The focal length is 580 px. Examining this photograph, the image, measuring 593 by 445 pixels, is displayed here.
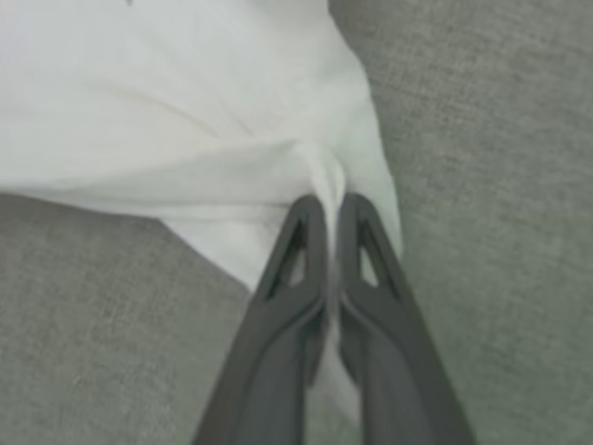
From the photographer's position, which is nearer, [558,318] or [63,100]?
[558,318]

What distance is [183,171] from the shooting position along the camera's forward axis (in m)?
0.14

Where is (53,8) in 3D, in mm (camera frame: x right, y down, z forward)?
(-63, -56, 148)

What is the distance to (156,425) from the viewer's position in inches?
5.72

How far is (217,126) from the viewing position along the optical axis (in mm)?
139

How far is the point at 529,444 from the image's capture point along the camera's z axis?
126mm

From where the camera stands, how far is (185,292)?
148mm

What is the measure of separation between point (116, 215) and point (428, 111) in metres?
0.08

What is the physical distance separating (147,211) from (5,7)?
0.07 metres

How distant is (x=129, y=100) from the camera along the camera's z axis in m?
0.14

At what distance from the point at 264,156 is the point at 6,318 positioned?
8.4cm

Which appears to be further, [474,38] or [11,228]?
[11,228]

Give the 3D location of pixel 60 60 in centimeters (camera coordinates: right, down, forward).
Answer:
(-6.1, -4.2, 14.8)

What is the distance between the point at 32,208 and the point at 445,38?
0.12 metres

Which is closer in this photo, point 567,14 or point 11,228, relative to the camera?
point 567,14

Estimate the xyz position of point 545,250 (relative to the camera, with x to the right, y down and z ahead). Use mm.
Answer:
(56, 6, 127)

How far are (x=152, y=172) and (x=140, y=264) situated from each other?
2.6 cm

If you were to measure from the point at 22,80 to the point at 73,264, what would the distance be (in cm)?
5.0

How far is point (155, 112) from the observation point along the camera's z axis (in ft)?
0.47

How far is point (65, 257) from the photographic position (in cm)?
15.5

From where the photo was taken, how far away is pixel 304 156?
12.9 cm
